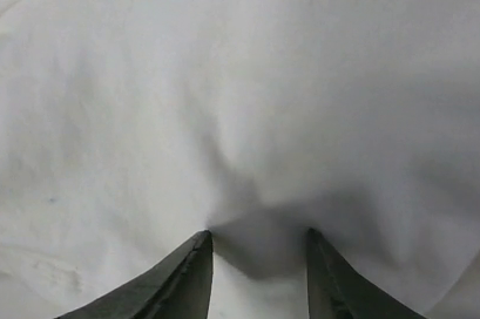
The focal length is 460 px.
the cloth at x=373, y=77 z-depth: 4.5 inches.
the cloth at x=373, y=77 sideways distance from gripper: 1.2 inches right.
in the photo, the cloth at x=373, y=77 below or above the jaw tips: Above.
